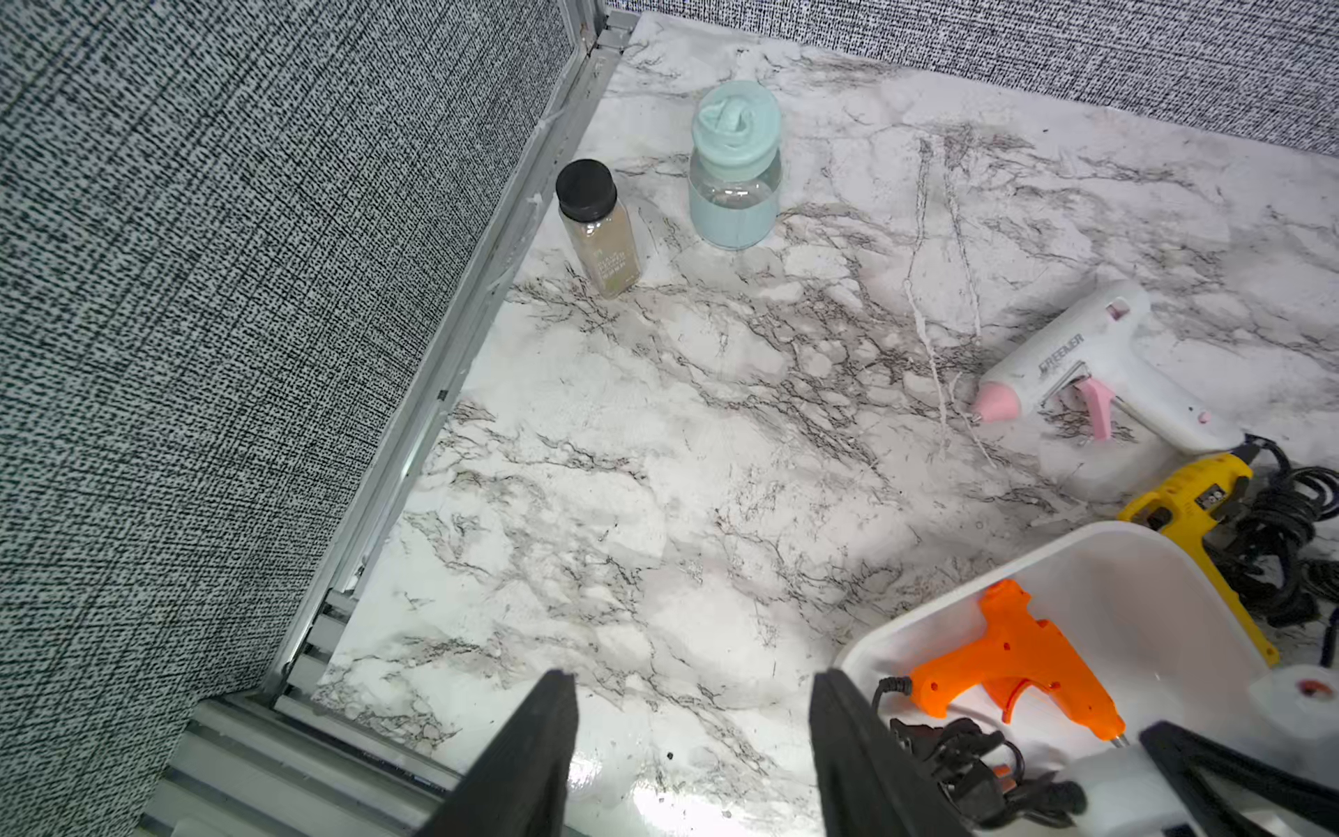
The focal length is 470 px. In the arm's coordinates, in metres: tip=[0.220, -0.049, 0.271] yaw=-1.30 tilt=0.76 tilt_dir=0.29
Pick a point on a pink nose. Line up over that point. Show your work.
Pink nose: at (997, 405)
Spot straight below the gripper: (690, 609)
Error right in the picture ~ 0.231 m
Error up in the picture ~ 0.135 m
Picture right, in the arm's axes = (cos(yaw), sin(yaw)) = (cos(-1.30), sin(-1.30)) = (0.267, -0.964)
Picture up, in the arm's axes = (-sin(yaw), cos(yaw)) = (0.964, 0.267)
Move = error right * picture right + error up * picture up = 0.231 * (0.267, -0.964) + 0.135 * (0.964, 0.267) = (0.192, -0.187) m
Goal = tip + move = (0.220, -0.049) + (0.192, -0.187) = (0.412, -0.236) m
Length of the move = sqrt(0.192**2 + (-0.187)**2) = 0.268 m
Lined up before the move (within 0.02 m)? 0.268 >= 0.02, so no
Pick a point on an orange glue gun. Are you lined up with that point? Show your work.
Orange glue gun: at (1025, 655)
Spot straight below the gripper: (690, 609)
Error right in the picture ~ 0.220 m
Error up in the picture ~ -0.026 m
Picture right, in the arm's axes = (cos(yaw), sin(yaw)) = (cos(-1.30), sin(-1.30)) = (0.267, -0.964)
Picture up, in the arm's axes = (-sin(yaw), cos(yaw)) = (0.964, 0.267)
Move = error right * picture right + error up * picture up = 0.220 * (0.267, -0.964) + (-0.026) * (0.964, 0.267) = (0.034, -0.219) m
Goal = tip + move = (0.220, -0.049) + (0.034, -0.219) = (0.254, -0.268) m
Length of the move = sqrt(0.034**2 + (-0.219)**2) = 0.222 m
Lined up (within 0.02 m)? 0.222 >= 0.02, so no
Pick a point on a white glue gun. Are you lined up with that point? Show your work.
White glue gun: at (1081, 353)
Spot straight below the gripper: (690, 609)
Error right in the picture ~ 0.296 m
Error up in the picture ~ 0.171 m
Picture right, in the arm's axes = (cos(yaw), sin(yaw)) = (cos(-1.30), sin(-1.30)) = (0.267, -0.964)
Picture up, in the arm's axes = (-sin(yaw), cos(yaw)) = (0.964, 0.267)
Move = error right * picture right + error up * picture up = 0.296 * (0.267, -0.964) + 0.171 * (0.964, 0.267) = (0.244, -0.240) m
Goal = tip + move = (0.220, -0.049) + (0.244, -0.240) = (0.464, -0.289) m
Length of the move = sqrt(0.244**2 + (-0.240)**2) = 0.342 m
Lined up (within 0.02 m)? 0.342 >= 0.02, so no
